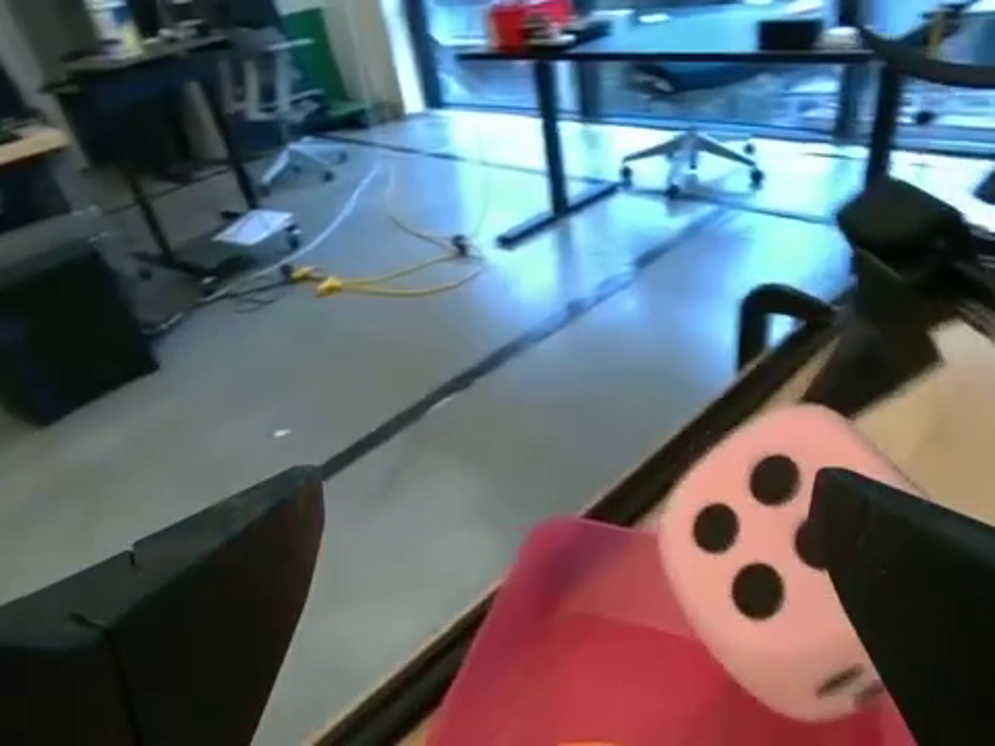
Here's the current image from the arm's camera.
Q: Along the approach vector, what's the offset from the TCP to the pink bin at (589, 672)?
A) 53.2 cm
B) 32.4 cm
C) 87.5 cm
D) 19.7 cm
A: D
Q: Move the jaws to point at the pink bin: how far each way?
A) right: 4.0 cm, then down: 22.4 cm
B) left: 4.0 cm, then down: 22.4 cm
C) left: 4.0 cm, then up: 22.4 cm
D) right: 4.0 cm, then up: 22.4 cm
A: A
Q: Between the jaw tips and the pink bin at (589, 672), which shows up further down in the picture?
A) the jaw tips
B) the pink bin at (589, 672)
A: B
